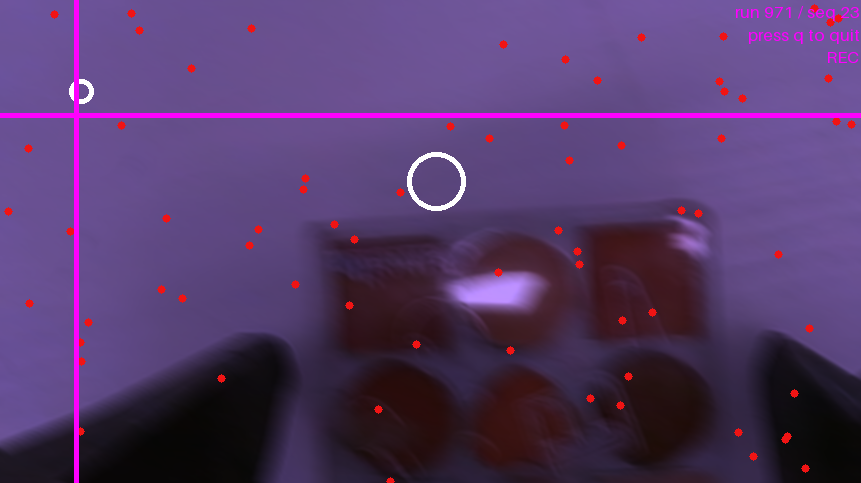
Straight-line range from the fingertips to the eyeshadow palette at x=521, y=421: 0.01 m.
